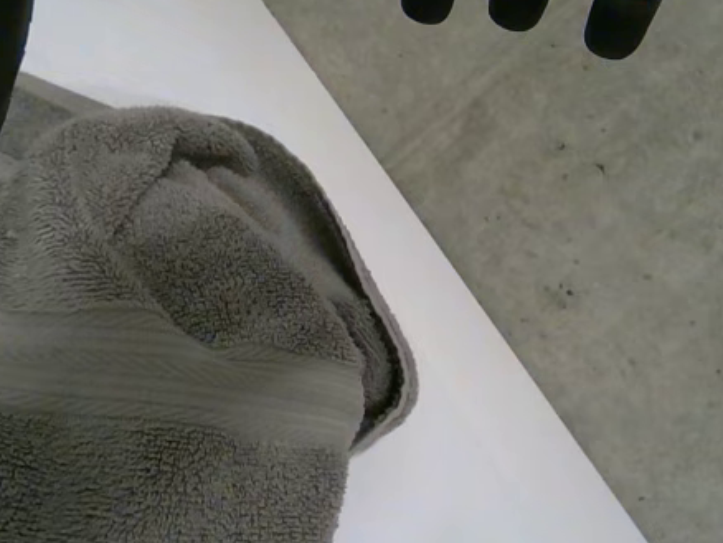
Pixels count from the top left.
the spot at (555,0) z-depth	60.0 cm.
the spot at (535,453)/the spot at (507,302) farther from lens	The spot at (507,302).
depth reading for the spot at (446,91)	65.9 cm.
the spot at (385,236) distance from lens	59.6 cm.
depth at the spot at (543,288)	63.5 cm.
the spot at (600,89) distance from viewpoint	59.2 cm.
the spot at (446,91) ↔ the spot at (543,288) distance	21.7 cm.
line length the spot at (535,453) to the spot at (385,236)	22.2 cm.
